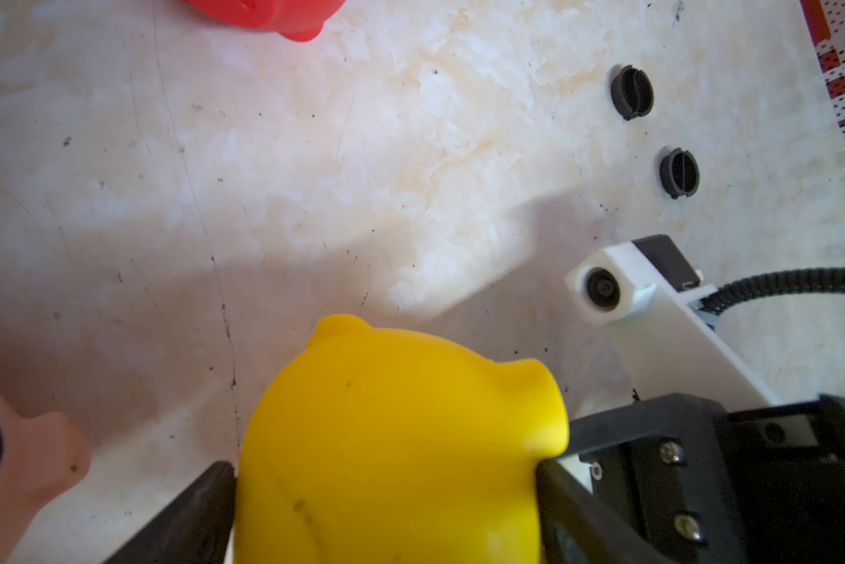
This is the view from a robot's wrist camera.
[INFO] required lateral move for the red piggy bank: left
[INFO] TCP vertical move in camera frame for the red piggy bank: up
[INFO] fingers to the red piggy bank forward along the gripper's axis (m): 0.095
